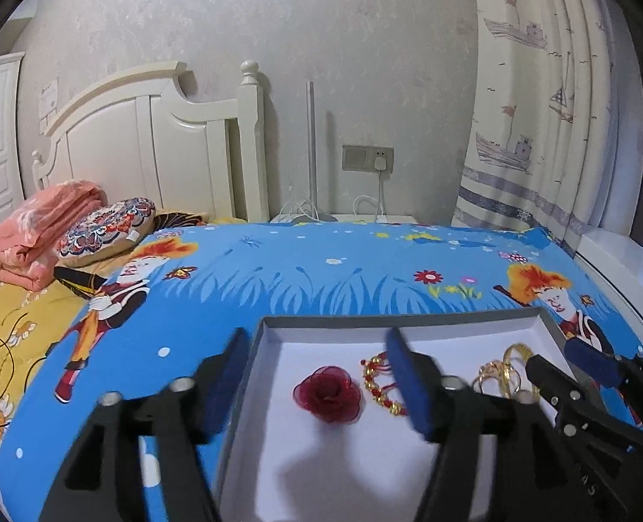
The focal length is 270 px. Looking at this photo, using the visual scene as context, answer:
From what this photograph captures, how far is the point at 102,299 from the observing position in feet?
0.877

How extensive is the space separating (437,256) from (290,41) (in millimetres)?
825

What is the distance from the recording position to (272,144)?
840 millimetres

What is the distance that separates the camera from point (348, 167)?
86.6 centimetres

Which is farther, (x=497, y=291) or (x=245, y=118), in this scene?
(x=245, y=118)

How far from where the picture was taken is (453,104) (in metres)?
0.724

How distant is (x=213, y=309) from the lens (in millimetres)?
272

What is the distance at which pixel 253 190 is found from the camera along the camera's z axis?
86.6 centimetres

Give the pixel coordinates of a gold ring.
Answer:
(501, 370)

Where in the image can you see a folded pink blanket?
[38,223]

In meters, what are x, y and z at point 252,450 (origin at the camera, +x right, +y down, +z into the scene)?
(-0.046, 0.125, 0.138)

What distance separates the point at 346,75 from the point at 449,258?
2.308ft

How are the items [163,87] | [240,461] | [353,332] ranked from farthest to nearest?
[163,87] → [353,332] → [240,461]

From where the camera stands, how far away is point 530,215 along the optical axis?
520 mm

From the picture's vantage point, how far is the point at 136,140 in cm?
78.4

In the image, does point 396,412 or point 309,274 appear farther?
point 309,274

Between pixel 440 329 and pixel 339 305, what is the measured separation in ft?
0.359

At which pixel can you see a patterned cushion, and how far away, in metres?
(103, 229), 0.548 metres

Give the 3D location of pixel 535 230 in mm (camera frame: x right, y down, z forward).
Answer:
(479, -71, 448)

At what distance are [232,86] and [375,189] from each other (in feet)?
2.066

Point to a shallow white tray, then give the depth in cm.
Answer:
(271, 332), 22.1 cm
